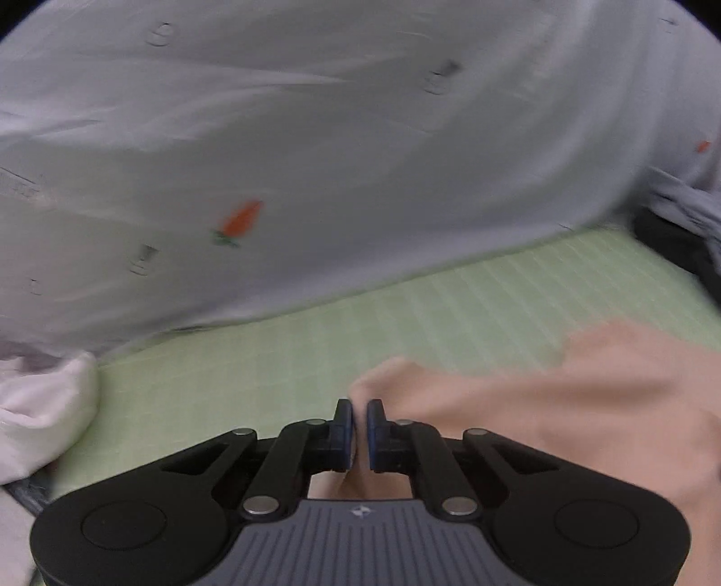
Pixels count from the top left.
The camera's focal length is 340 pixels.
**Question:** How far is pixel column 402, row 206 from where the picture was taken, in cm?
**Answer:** roughly 37.9 centimetres

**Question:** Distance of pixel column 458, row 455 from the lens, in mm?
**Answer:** roughly 92 millimetres

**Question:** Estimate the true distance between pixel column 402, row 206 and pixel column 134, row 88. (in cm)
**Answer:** roughly 33.6 centimetres

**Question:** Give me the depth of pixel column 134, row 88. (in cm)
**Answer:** roughly 20.9 centimetres

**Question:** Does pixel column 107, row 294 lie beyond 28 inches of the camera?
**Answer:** no

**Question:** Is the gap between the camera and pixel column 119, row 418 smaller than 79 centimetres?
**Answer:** yes

